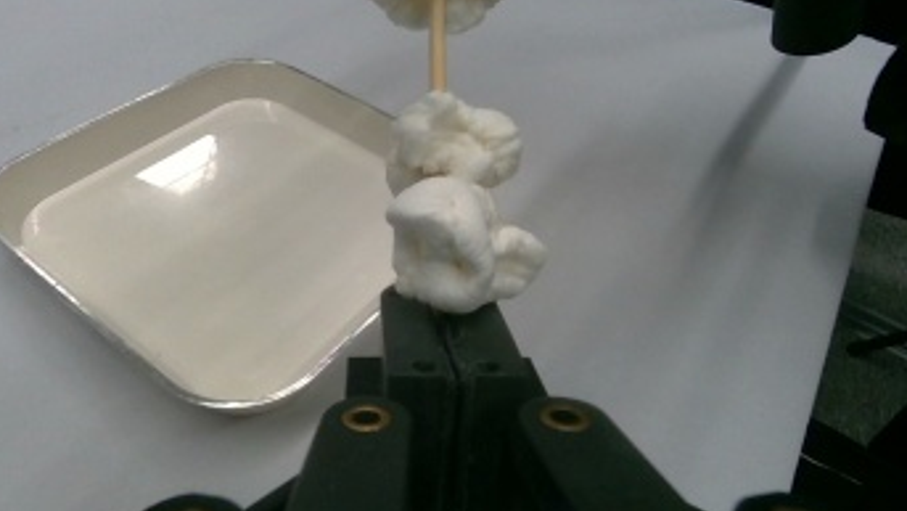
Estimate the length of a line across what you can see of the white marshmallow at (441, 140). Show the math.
Physical span ≈ 2.4 cm
Edges: (394, 142), (518, 138)
Span in pixels = √((518 - 394)² + (142 - 138)²) = 124 px
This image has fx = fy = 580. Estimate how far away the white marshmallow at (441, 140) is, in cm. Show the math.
Depth = focal length × physical span / span in pixels = 580 × 2.4 / 124 = 11.2 cm
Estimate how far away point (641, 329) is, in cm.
21.2
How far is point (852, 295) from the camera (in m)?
1.07
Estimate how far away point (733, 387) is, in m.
0.20
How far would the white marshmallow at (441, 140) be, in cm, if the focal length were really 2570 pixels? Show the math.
Depth = focal length × physical span / span in pixels = 2570 × 2.4 / 124 = 49.7 cm
